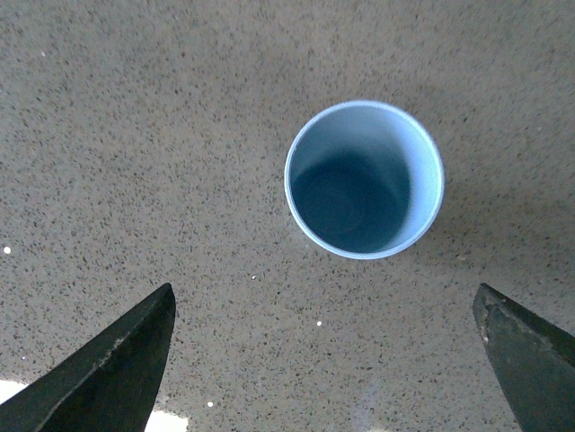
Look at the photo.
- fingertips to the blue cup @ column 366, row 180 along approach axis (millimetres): 168
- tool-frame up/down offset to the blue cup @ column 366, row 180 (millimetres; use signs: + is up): -37
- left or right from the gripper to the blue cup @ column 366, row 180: right
